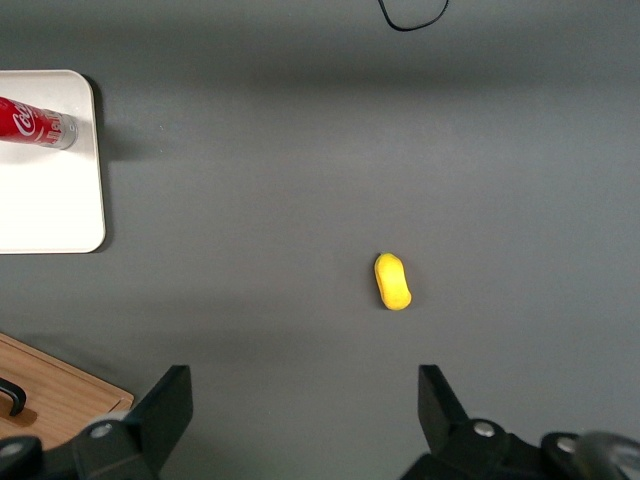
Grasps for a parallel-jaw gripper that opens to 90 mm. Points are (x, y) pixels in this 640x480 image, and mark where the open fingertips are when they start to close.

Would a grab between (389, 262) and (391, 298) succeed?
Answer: No

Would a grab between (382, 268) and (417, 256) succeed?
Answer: No

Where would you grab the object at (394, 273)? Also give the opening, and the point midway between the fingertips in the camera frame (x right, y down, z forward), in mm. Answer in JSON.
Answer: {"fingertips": [[370, 285], [410, 274]], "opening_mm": 61, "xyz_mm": [98, 59, 575]}

